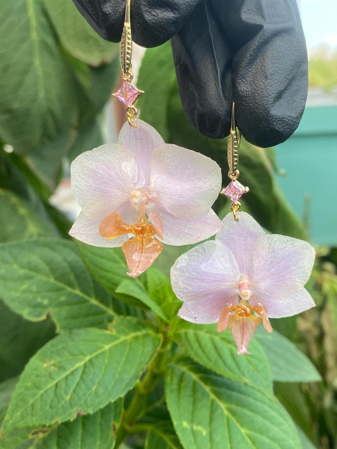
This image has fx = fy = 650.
Of the large green leaf @ (225, 355) and the gold earring hook @ (233, 148), the one in front from the camera's view is the gold earring hook.
The span of the orchid earring @ (243, 271) from edge to edge is 41 mm.
Width-wise, the pink orchid flower @ (144, 196) comes in at 43 mm.
At its longest, the orchid earring @ (243, 271) measures roughly 73 mm.
